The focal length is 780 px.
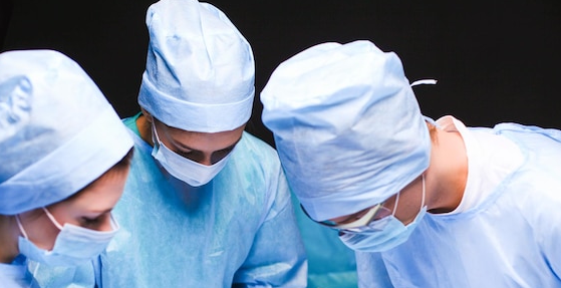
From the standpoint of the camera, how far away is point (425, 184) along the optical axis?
59.8 inches

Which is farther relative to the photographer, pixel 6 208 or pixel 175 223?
pixel 175 223

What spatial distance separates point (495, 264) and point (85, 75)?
0.90 meters

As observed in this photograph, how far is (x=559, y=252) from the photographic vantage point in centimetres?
148

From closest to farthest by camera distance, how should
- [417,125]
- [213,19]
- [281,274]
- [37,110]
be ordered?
[37,110], [417,125], [213,19], [281,274]

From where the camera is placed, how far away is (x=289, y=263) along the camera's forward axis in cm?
223

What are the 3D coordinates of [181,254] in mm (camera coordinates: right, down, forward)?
(-255, 284, 2009)

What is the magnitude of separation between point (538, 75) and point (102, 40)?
1.39 metres

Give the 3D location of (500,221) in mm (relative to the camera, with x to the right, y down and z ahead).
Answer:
(440, 155, 1571)

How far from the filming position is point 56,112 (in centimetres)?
126

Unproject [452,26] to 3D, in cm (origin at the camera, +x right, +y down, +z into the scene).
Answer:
(55, -37, 250)

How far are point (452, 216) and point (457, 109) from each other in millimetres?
1054

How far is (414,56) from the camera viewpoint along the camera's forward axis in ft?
8.31

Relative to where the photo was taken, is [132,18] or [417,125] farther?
[132,18]

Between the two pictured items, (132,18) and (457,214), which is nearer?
(457,214)

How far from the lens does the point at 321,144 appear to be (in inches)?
55.3

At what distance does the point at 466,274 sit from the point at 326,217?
0.37 m

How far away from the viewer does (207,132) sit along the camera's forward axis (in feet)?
5.87

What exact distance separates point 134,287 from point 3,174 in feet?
2.52

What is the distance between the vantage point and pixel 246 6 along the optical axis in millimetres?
2484

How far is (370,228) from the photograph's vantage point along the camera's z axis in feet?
5.03

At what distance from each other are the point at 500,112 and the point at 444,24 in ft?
1.16

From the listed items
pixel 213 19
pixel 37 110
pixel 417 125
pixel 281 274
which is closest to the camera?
pixel 37 110
